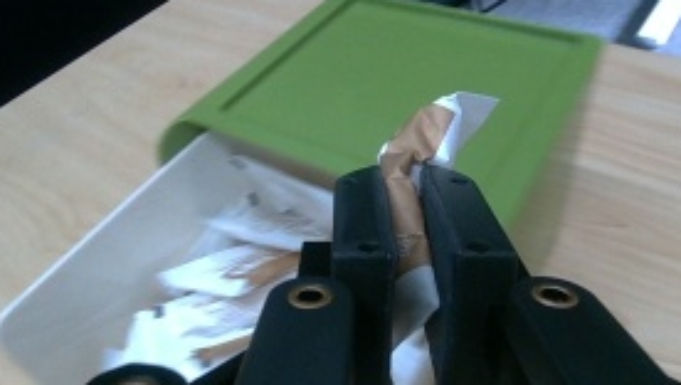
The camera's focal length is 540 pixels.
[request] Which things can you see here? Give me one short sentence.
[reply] A black gripper holding a brown-and-white packet, a white container with more packets, a green lid and a wooden table.
[request] Can you tell me whether the spot at pixel column 539, row 213 or the spot at pixel column 637, row 18 is closer to the camera?
[reply] the spot at pixel column 539, row 213
[request] how far the brown-and-white packet at column 430, row 139 from the white box at column 90, row 289
[millimetres]
[reply] 154 mm
[request] what is distance of the brown-and-white packet at column 430, row 139 to the camera
[millimetres]
[reply] 120 mm
[request] How far from the camera would you say the white box at column 90, row 289 is in millimetres?
[reply] 207 mm
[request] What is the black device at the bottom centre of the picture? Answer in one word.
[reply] Gripper
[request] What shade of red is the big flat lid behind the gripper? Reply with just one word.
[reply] Green
